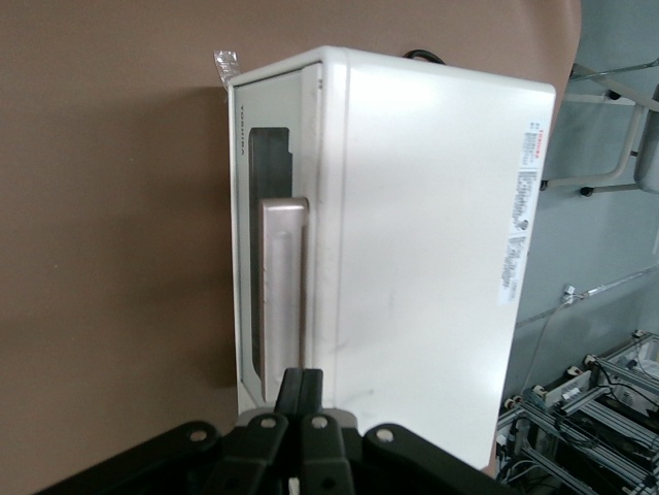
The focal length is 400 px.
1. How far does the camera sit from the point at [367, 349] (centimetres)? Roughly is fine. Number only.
26
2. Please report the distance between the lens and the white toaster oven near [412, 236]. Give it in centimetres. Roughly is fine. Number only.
26
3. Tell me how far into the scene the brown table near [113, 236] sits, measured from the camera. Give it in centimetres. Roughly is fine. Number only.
36
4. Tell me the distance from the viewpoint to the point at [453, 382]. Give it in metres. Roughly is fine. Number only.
0.32
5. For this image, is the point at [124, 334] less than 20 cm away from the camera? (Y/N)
N
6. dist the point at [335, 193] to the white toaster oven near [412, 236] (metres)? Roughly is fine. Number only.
0.07
